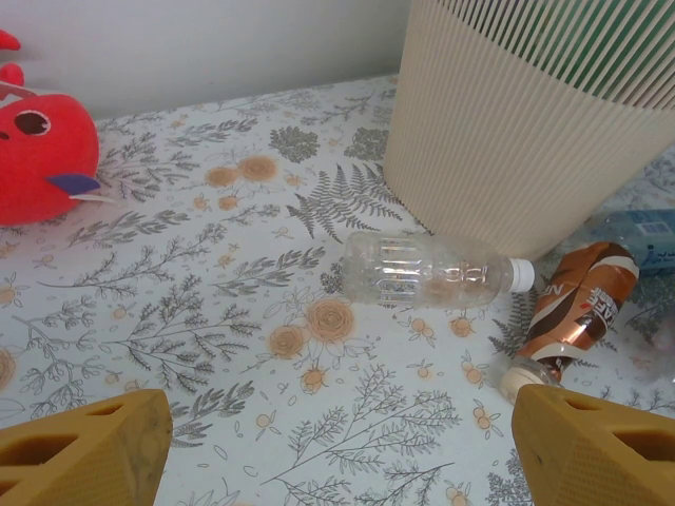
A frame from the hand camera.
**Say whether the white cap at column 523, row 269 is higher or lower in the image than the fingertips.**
higher

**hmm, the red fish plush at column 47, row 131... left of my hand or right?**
left

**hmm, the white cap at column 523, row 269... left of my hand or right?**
right

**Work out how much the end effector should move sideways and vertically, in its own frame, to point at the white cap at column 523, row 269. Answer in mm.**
right by 160 and down by 94

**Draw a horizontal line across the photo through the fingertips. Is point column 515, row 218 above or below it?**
above

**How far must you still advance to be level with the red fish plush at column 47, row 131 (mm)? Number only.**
273

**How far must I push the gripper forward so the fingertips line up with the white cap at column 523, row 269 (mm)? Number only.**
250

